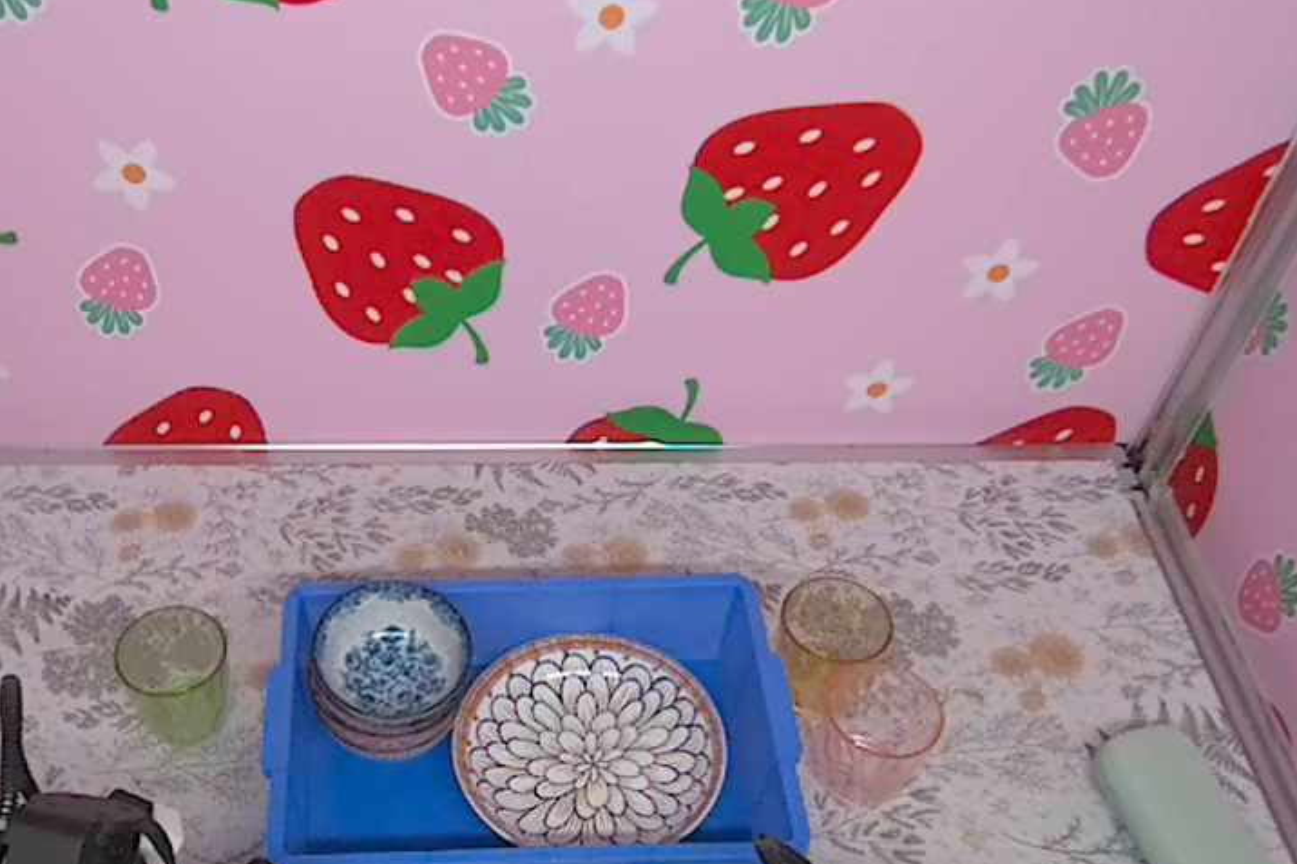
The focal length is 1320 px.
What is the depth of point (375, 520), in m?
1.197
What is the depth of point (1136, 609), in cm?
113.5
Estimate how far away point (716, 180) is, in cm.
106.4
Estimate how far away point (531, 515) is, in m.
1.202
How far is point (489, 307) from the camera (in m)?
1.161
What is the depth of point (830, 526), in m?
1.194
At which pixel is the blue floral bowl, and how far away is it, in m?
(390, 651), 1.008 m
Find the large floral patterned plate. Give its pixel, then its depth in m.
(569, 743), 1.027 m
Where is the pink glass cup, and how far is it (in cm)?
(881, 730), 104.4 cm
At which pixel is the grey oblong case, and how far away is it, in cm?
(1162, 785), 98.2 cm
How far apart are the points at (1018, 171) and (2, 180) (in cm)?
81.7
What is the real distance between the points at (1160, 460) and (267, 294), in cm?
85.2
